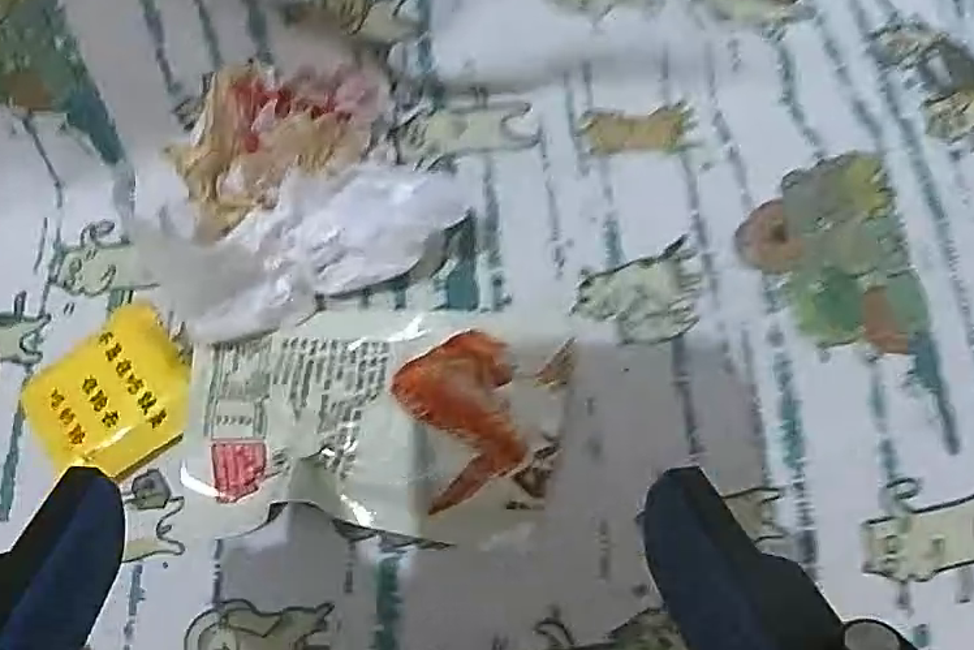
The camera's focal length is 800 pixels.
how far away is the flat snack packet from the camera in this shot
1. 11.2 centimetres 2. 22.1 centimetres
2
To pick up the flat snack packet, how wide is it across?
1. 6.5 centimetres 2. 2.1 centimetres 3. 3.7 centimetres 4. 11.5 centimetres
1
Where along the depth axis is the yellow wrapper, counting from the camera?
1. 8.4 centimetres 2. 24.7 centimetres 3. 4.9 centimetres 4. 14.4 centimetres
2
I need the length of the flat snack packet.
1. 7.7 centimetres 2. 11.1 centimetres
2
